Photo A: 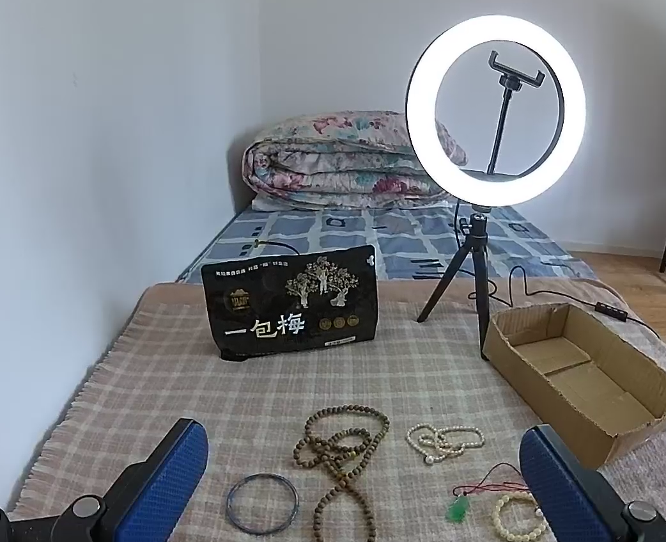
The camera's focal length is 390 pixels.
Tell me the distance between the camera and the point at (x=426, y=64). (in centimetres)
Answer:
38.9cm
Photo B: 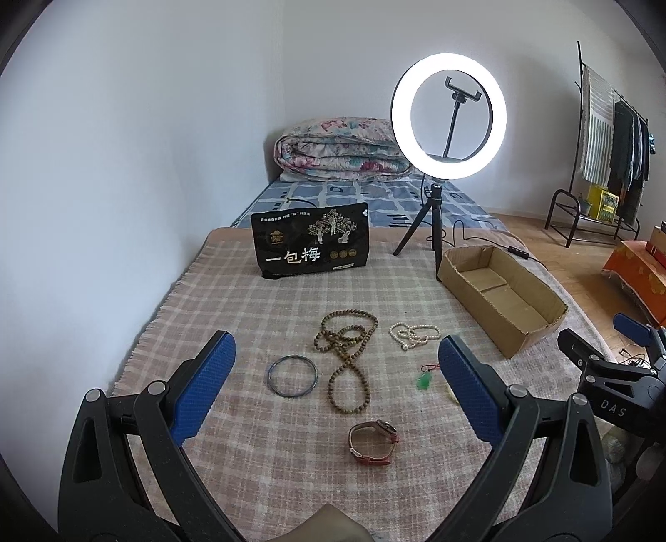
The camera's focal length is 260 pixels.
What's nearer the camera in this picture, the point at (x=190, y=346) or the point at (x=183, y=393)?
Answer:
the point at (x=183, y=393)
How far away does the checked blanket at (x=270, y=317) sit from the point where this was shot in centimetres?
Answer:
43.4cm
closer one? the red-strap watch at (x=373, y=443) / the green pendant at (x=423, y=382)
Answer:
the red-strap watch
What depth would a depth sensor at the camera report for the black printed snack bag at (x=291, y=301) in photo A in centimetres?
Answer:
53.5cm
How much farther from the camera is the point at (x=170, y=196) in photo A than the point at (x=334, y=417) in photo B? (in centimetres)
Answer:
54.4cm
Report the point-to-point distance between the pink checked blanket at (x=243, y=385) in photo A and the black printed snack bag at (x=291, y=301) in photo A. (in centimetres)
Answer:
13.0cm
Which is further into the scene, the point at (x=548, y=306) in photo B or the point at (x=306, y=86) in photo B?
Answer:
the point at (x=306, y=86) in photo B
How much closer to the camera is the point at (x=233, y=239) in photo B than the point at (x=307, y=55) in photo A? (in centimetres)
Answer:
88.0cm
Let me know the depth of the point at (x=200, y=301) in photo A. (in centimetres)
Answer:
69.8cm
